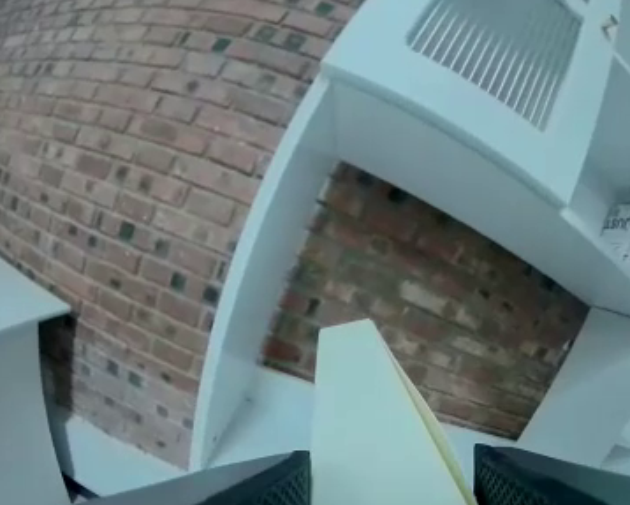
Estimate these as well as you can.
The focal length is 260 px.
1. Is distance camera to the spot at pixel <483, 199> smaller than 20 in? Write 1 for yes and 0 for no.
1
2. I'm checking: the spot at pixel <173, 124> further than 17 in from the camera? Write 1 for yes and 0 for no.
1
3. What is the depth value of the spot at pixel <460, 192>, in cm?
Around 36.1 cm.
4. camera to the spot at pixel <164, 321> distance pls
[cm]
Roughly 60.2 cm.
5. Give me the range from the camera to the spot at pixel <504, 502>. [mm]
Estimated at 41 mm.
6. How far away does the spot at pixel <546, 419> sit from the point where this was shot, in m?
0.393 m.
